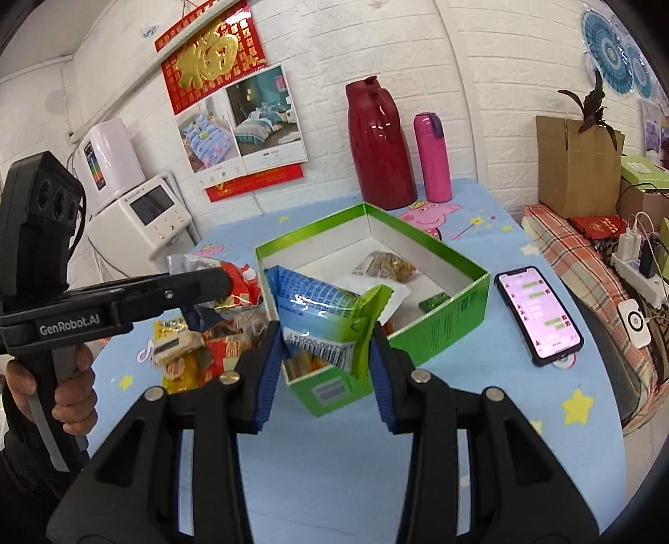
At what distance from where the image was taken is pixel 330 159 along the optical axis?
666 mm

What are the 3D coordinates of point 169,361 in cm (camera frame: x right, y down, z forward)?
(-19.8, 12.7, 27.1)

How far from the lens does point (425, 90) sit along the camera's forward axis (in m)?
0.499

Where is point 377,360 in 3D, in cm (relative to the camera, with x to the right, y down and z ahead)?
(2.1, 3.7, 9.2)

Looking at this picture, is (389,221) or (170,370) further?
(389,221)

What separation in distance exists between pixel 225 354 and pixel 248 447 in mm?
114

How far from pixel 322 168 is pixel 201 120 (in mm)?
414

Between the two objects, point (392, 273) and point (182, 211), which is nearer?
point (392, 273)

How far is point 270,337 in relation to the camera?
0.104 metres

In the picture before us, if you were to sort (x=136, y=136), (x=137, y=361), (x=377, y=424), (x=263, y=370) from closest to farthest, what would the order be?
1. (x=263, y=370)
2. (x=377, y=424)
3. (x=137, y=361)
4. (x=136, y=136)

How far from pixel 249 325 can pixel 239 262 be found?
0.996 ft

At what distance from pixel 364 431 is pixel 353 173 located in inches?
24.68

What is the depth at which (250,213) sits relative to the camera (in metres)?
0.819

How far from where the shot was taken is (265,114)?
0.602 meters

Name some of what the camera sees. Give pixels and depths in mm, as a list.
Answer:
- red wall hanging [210,57]: 521 mm

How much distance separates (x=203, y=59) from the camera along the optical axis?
0.526 m

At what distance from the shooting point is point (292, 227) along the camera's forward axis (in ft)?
2.113

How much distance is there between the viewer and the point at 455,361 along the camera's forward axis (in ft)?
0.724
